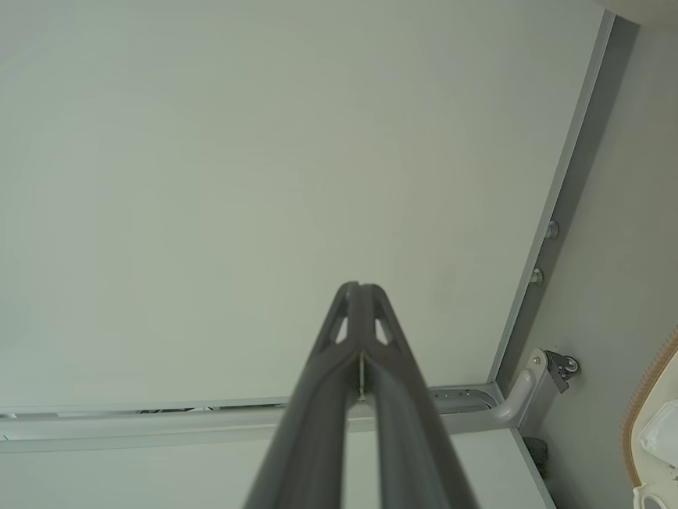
**Question:** i need the depth for point (x=370, y=247)
**Answer:** 71.0 cm

**Question:** Answer this for the image: point (x=545, y=191) closer to the camera than point (x=290, y=4)? (yes/no)
**Answer:** no

**Question:** Which is further into the scene, point (x=626, y=478) or point (x=52, y=464)?
**Answer:** point (x=52, y=464)

